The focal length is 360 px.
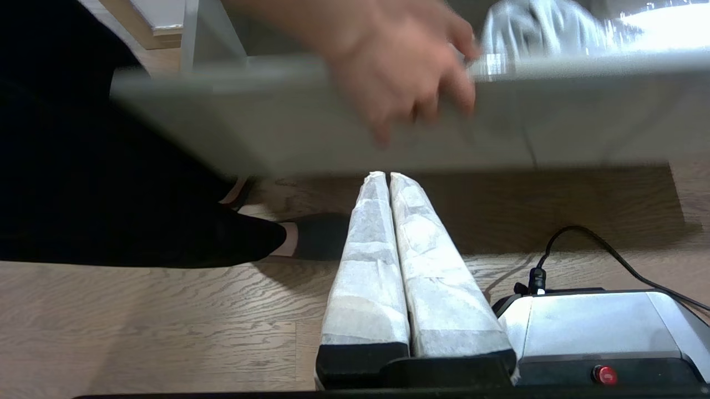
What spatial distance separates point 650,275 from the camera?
818 millimetres

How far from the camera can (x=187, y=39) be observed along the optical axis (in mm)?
386

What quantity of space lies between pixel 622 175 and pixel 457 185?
1.328 ft

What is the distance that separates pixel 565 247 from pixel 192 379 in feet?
2.996

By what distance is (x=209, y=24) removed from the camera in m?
0.424

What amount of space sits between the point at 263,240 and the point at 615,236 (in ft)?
2.642

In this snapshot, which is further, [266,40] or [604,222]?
[604,222]

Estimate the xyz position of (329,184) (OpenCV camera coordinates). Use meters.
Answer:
(-0.061, -0.054, 0.921)

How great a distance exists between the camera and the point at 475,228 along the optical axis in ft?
2.862

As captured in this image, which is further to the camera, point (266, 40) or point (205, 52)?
point (266, 40)

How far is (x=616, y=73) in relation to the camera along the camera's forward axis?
0.298 metres

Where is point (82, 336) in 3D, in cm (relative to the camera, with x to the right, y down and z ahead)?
(-64.8, 31.3, 86.5)

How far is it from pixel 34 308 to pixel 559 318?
45.67 inches

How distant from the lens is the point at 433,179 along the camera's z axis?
0.905 meters

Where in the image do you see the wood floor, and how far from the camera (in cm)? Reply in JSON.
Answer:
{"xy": [138, 310], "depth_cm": 86.9}

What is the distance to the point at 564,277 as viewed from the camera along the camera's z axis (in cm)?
82.9

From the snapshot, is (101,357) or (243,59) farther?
(101,357)

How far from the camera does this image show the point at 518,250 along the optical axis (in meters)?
0.852
